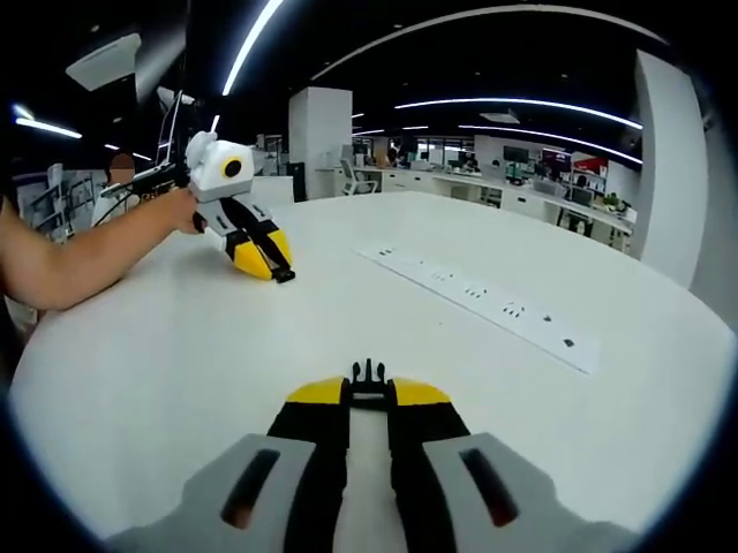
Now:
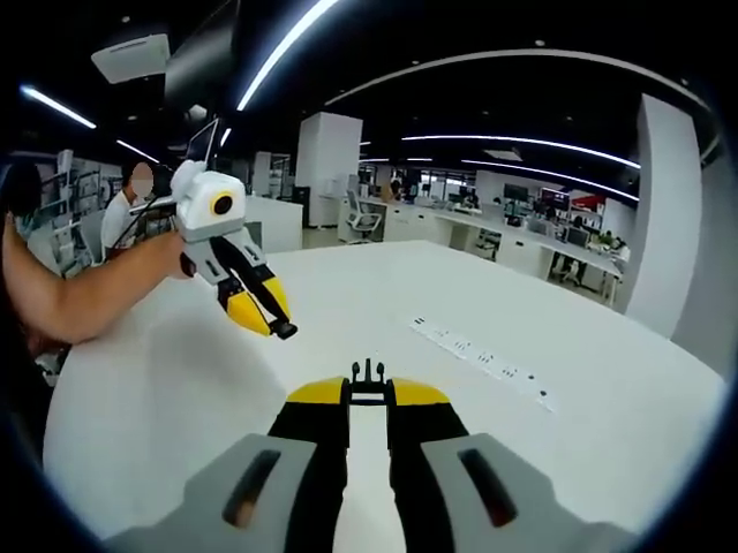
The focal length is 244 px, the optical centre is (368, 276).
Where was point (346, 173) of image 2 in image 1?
[339, 144]
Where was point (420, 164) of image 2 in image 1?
[416, 132]
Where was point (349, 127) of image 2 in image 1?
[339, 99]
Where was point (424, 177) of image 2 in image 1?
[422, 146]
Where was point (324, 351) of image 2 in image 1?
[253, 292]
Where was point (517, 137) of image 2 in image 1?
[512, 98]
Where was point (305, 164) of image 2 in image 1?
[297, 141]
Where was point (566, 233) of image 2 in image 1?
[570, 192]
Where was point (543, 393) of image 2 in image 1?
[569, 342]
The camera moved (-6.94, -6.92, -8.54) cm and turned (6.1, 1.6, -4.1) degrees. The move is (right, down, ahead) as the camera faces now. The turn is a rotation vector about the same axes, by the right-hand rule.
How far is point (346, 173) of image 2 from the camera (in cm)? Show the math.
Same point in image 1: (339, 144)
Lens distortion: too large to triangulate
Depth by eye: about 471.1 cm
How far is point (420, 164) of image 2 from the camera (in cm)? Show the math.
Same point in image 1: (416, 132)
Lens distortion: too large to triangulate
Depth by eye: about 496.6 cm
